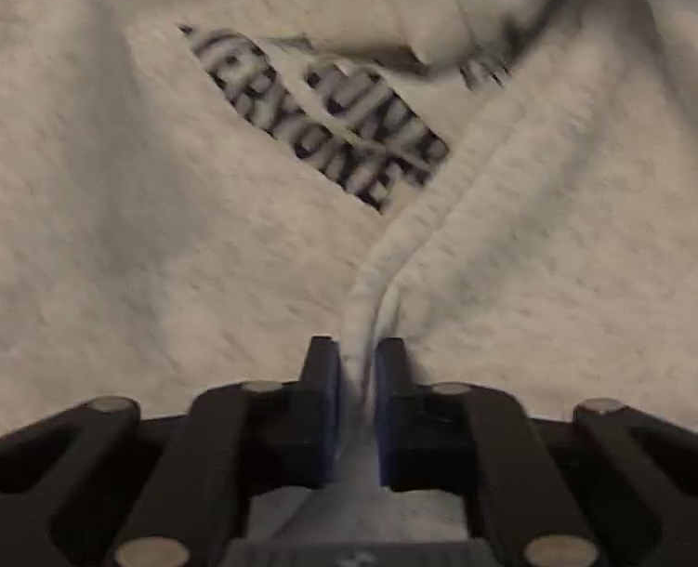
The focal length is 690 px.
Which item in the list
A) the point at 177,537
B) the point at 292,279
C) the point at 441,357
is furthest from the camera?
the point at 292,279

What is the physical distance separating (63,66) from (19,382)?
9.1cm

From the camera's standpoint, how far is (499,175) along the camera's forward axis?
0.503 ft

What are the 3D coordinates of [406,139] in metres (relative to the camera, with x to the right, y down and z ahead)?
(0.015, -0.037, 0.177)

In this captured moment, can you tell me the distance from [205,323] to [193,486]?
108 mm

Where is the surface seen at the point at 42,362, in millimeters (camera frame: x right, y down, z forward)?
(-77, 22, 164)

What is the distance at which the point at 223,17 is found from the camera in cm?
22.3

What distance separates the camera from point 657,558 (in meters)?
0.058

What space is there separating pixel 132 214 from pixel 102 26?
6.5 centimetres

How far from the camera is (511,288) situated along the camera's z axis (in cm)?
15.5

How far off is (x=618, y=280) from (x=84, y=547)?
0.126m

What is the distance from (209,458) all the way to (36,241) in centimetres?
11.5

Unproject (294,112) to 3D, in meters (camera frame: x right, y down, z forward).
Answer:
(-0.015, -0.046, 0.187)

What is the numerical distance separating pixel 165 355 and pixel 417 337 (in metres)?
0.067

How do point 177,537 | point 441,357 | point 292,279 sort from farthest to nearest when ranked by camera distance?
point 292,279 > point 441,357 > point 177,537

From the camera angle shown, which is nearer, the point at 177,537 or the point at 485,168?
the point at 177,537

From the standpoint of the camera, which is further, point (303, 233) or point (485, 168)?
point (303, 233)

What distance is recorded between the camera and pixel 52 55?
0.606 feet

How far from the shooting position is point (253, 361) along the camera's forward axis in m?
0.174

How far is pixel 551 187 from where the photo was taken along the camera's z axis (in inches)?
6.12

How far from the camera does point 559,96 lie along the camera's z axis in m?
0.156

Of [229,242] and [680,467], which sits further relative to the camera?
[229,242]

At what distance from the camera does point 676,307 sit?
14.8 centimetres
